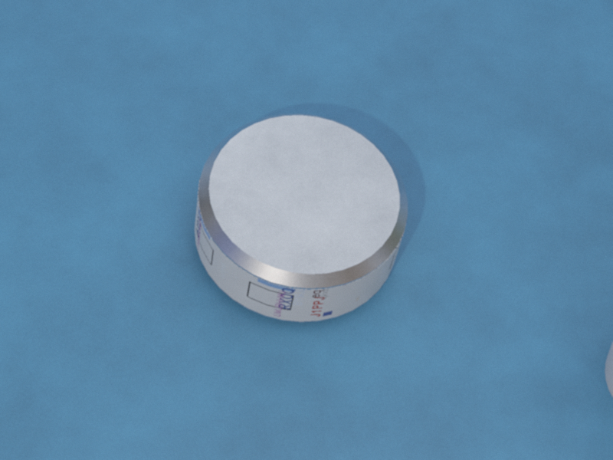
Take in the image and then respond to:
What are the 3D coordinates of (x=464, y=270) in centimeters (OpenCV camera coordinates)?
(6.7, 1.7, 60.5)

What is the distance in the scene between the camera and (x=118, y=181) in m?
0.609

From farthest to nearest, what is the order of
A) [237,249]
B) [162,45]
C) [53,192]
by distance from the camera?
[162,45], [53,192], [237,249]

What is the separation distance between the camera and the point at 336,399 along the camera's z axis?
56.5cm

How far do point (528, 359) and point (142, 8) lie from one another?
24.0 cm

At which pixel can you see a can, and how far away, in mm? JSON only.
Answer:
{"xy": [299, 217], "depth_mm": 567}

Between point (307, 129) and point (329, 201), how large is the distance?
1.43 inches

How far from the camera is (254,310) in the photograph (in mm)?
576

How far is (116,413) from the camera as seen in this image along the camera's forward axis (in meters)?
0.550

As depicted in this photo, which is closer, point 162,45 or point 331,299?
point 331,299

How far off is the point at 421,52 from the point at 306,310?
161 mm

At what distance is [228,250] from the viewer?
1.830 feet

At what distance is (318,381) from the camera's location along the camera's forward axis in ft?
1.864

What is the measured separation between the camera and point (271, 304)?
0.568 meters

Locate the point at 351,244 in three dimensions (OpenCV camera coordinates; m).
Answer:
(0.018, 0.006, 0.563)

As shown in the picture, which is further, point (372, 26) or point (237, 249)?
point (372, 26)

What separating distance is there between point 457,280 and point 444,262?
0.010 meters

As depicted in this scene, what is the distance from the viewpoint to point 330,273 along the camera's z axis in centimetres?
55.5
